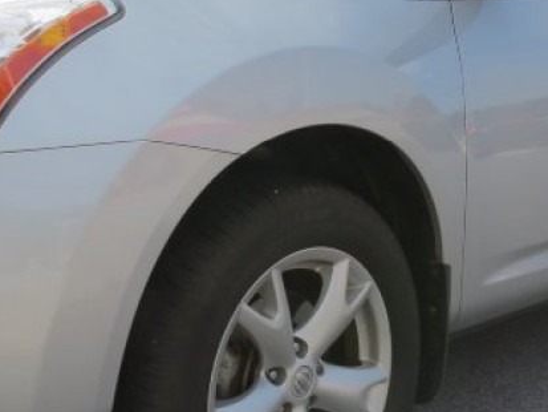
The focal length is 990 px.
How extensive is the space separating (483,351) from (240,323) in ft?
6.27

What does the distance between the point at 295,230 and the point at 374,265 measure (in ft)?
0.89

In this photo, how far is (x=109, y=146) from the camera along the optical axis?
1610 mm

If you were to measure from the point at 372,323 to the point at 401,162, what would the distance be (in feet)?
1.16

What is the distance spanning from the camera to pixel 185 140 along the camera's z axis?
5.56 feet

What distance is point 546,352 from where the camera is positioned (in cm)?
360

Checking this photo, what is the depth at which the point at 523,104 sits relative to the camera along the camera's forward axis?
243cm

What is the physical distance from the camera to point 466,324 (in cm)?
247

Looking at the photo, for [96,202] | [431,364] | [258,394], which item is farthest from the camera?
[431,364]

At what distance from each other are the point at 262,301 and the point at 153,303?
0.27m

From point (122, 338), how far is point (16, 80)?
47 centimetres

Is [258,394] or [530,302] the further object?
[530,302]

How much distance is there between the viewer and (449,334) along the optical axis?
7.86ft

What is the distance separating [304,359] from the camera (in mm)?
2001

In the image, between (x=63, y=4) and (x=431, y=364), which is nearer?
(x=63, y=4)

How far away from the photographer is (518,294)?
2.58m

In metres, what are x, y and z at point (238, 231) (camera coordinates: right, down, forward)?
(-0.07, 0.05, 1.80)

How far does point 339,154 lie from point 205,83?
0.53 meters

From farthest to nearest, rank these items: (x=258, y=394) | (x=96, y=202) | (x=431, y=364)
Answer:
(x=431, y=364) → (x=258, y=394) → (x=96, y=202)

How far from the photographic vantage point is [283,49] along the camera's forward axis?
1.88 metres

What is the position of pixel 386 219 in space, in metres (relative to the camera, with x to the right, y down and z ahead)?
(0.26, 0.03, 2.33)

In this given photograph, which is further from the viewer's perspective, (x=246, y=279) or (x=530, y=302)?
(x=530, y=302)

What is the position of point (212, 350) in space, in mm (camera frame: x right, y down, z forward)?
(-110, 254, 1771)
